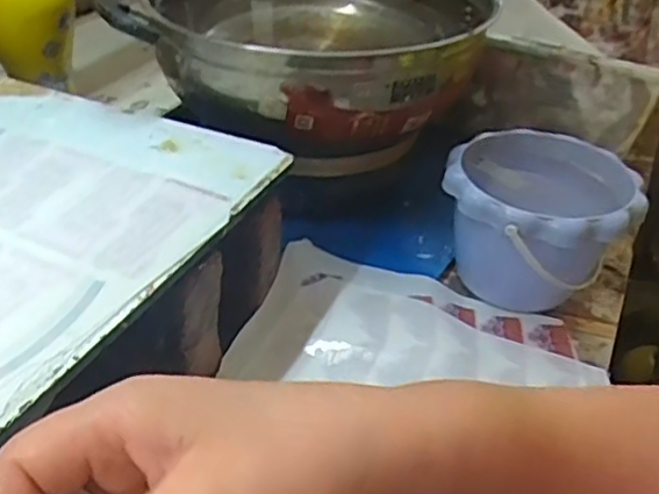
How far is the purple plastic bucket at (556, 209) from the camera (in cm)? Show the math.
Opposite edges: (441, 186), (644, 186)
Physical size ≈ 19.3 cm
Size in pixels = 644 − 441 = 203 px
Focal length ≈ 700 px
Depth = focal length × physical size / size in pixels = 700 × 19.3 / 203 = 66.6 cm
